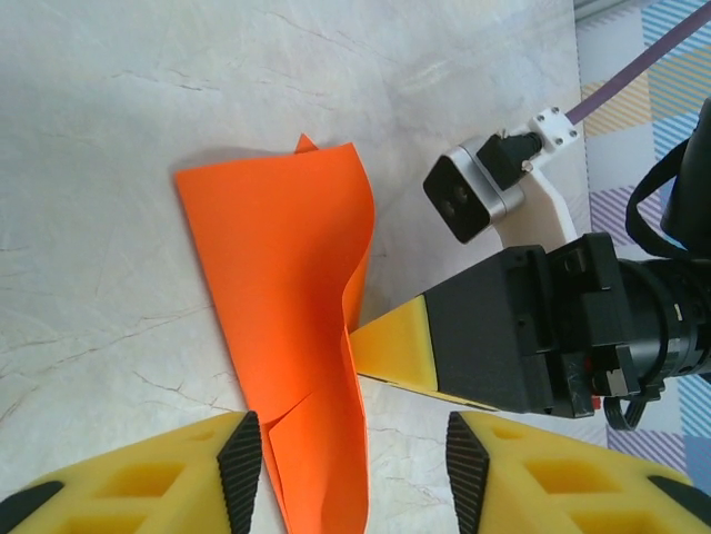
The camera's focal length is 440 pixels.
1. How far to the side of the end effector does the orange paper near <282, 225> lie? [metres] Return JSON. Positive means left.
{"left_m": 0.028}
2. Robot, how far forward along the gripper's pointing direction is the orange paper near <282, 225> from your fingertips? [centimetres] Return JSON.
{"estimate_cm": 10.4}
